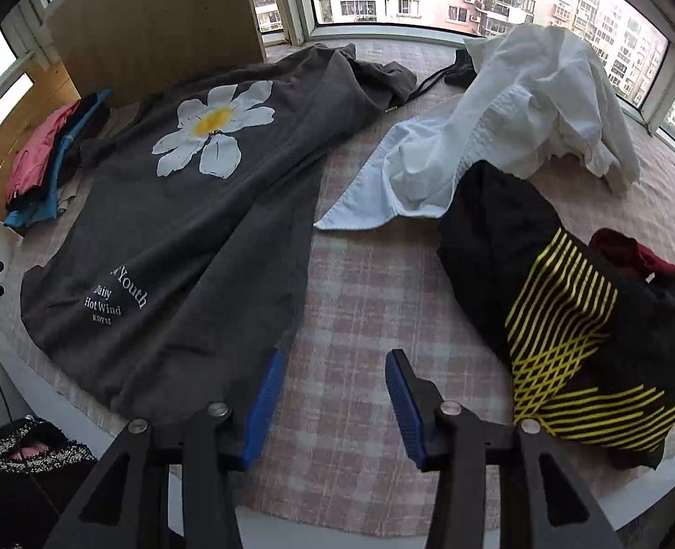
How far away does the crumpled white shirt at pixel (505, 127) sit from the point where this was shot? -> Looks like 21.1 cm.
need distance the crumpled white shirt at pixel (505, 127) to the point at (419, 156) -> Looks like 9.9 cm.
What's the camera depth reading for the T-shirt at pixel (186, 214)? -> 26.9 cm.
